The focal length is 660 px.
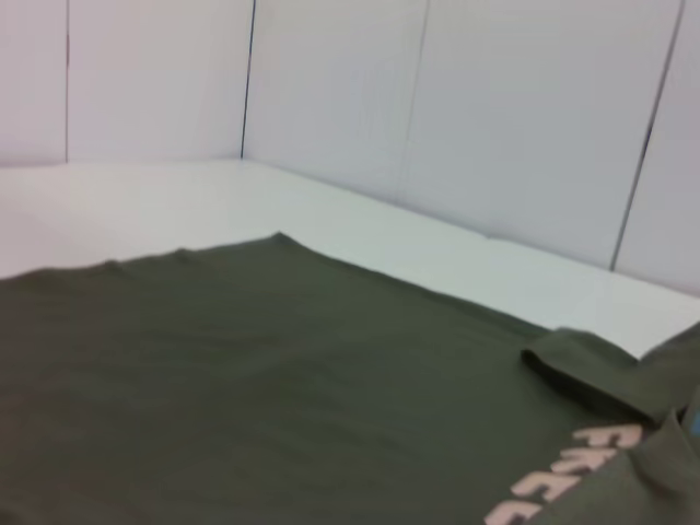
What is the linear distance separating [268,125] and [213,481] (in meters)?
1.040

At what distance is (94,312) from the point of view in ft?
1.894

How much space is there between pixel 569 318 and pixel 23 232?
611 millimetres

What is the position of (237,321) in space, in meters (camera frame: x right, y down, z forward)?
(-0.094, 0.049, 0.596)

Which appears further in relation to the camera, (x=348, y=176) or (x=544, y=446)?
(x=348, y=176)

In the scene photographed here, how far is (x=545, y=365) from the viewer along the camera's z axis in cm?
57.9

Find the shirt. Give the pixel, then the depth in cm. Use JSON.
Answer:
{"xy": [272, 372], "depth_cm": 51.1}

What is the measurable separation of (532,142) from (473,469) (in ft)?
2.226

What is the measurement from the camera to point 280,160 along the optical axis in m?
1.328

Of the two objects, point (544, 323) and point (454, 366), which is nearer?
point (454, 366)

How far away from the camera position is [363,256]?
84.8cm

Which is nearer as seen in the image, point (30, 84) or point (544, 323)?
point (544, 323)

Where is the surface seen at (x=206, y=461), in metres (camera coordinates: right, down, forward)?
(-0.079, 0.113, 0.391)

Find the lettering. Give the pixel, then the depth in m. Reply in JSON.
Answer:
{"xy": [569, 477], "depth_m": 0.432}

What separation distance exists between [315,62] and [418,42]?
0.224 meters

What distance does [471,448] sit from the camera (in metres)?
0.447

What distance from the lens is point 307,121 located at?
1263 mm

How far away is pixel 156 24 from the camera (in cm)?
112.9

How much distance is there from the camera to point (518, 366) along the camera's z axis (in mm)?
582
